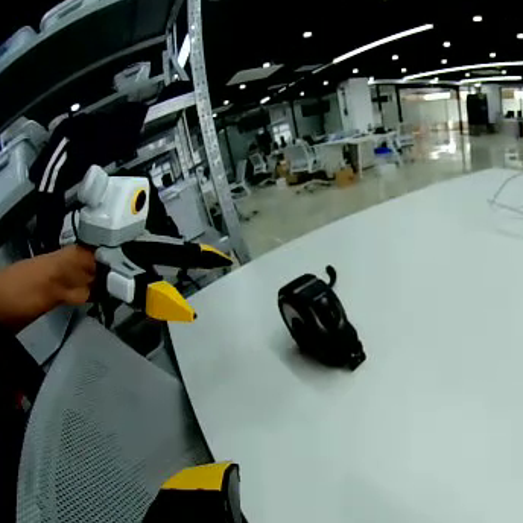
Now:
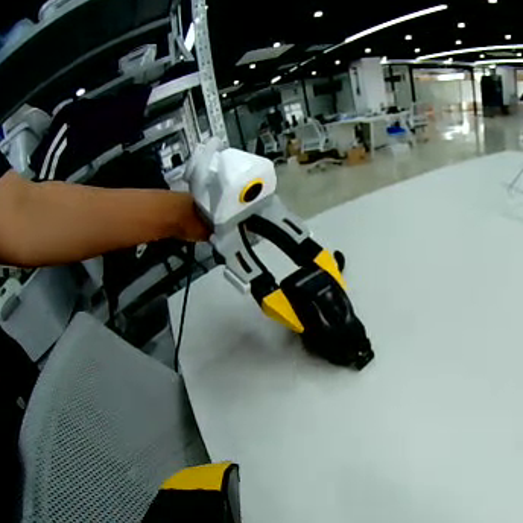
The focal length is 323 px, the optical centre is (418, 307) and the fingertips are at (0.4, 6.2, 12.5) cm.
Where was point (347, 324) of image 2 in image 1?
[341, 328]
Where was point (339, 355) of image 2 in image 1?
[333, 356]
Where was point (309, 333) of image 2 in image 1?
[305, 337]
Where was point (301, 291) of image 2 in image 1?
[299, 297]
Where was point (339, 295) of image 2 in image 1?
[334, 301]
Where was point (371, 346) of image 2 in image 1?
[363, 348]
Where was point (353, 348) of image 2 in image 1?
[346, 350]
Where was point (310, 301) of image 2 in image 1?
[307, 307]
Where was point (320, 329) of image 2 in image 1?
[316, 332]
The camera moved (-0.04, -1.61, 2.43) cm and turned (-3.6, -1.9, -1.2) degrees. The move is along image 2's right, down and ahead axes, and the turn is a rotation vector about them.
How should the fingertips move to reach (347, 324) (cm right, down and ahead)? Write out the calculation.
In image 1: (341, 328)
Lens distortion: small
With the camera's turn undone = (341, 328) rotated by (3.6, 1.9, 1.2) degrees = (352, 306)
Parallax in y = 306 - 324 = -18 px
Pixels from centre = 306 - 307 = -1 px
Depth = (focal length * move down - pixels from centre * move ahead) / parallax = (323 * (-1.61) - (-1) * 2.43) / (-18) = (-520.03 - (-2.43)) / (-18) = -517.6 / (-18) = 28.8 cm
Right of the camera = (x - centre x) * depth / focal length = (347 - 418) * 28.8 / 323 = -6.3 cm
Down from the camera = (y - centre y) * depth / focal length = (324 - 307) * 28.8 / 323 = 1.5 cm
Offset = (right, down, depth) - fingertips = (-6.3, 1.5, 28.8) - (0.4, 6.2, 12.5) = (-6.7, -4.7, 16.3) cm
Between the fingers? no
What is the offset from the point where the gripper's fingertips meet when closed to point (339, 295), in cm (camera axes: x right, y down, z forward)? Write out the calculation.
In image 1: (334, 301)
Lens distortion: small
With the camera's turn undone = (334, 301) rotated by (3.6, 1.9, 1.2) degrees = (345, 279)
Parallax in y = 279 - 295 = -16 px
Pixels from centre = 279 - 307 = -28 px
Depth = (focal length * move down - pixels from centre * move ahead) / parallax = (323 * (-1.61) - (-28) * 2.43) / (-16) = (-520.03 - (-68.04)) / (-16) = -451.99 / (-16) = 28.2 cm
Right of the camera = (x - centre x) * depth / focal length = (339 - 418) * 28.2 / 323 = -6.9 cm
Down from the camera = (y - centre y) * depth / focal length = (295 - 307) * 28.2 / 323 = -1.0 cm
Offset = (right, down, depth) - fingertips = (-6.9, -1.0, 28.2) - (0.4, 6.2, 12.5) = (-7.3, -7.2, 15.7) cm
Between the fingers? no
